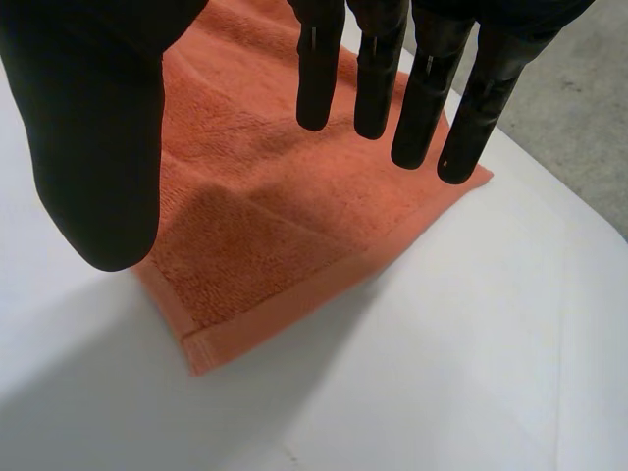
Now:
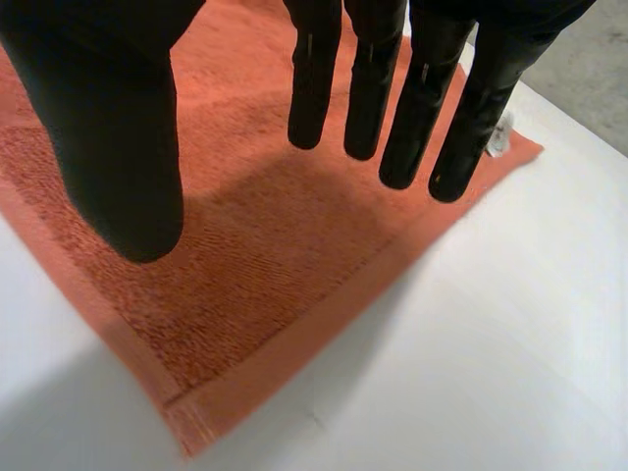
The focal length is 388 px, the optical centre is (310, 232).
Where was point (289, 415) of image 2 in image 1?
[270, 450]
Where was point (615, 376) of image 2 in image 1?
[551, 405]
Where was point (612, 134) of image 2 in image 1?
[563, 172]
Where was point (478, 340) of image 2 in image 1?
[435, 376]
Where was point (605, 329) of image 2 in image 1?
[546, 362]
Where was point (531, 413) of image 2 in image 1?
[478, 442]
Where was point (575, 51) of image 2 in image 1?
[533, 95]
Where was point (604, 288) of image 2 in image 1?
[547, 324]
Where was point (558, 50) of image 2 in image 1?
[518, 92]
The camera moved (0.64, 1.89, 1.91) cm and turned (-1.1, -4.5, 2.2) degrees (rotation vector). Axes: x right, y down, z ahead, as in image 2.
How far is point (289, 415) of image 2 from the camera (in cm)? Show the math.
In image 1: (270, 450)
Lens distortion: small
With the camera's turn undone = (270, 450) rotated by (1.1, 4.5, -2.2) degrees = (309, 440)
Shift in y = 440 - 415 = 25 px
Pixels from centre = 440 - 232 = 208 px
Depth = (focal length · move down - pixels from centre · move ahead) / shift = (388 · 1.89 - 208 · 1.91) / 25 = (733.32 - 397.28) / 25 = 336.04 / 25 = 13.4 cm
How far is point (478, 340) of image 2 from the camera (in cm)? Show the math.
In image 1: (435, 376)
Lens distortion: small
With the camera's turn undone = (435, 376) rotated by (1.1, 4.5, -2.2) degrees = (474, 366)
Shift in y = 366 - 340 = 26 px
Pixels from centre = 366 - 232 = 134 px
Depth = (focal length · move down - pixels from centre · move ahead) / shift = (388 · 1.89 - 134 · 1.91) / 26 = (733.32 - 255.94) / 26 = 477.38 / 26 = 18.4 cm
